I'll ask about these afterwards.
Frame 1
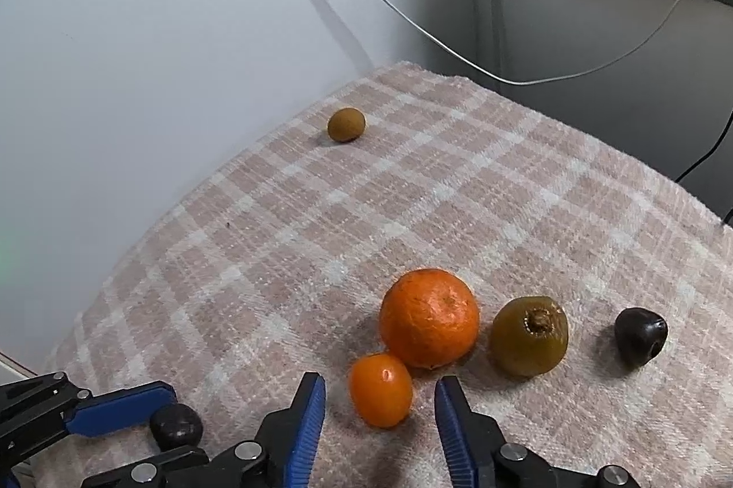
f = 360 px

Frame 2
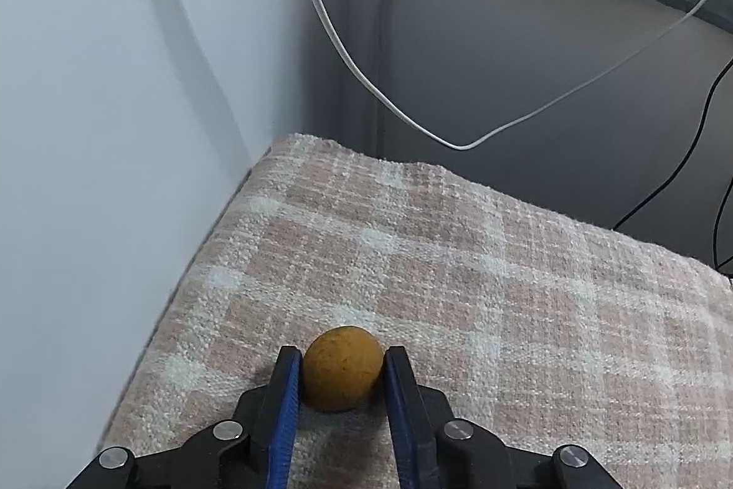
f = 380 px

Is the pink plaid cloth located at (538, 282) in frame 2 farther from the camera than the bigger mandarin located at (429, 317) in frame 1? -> yes
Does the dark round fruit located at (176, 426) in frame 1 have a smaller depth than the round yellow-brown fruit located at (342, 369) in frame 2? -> no
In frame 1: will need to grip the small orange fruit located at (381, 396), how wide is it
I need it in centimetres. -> 2.3 cm
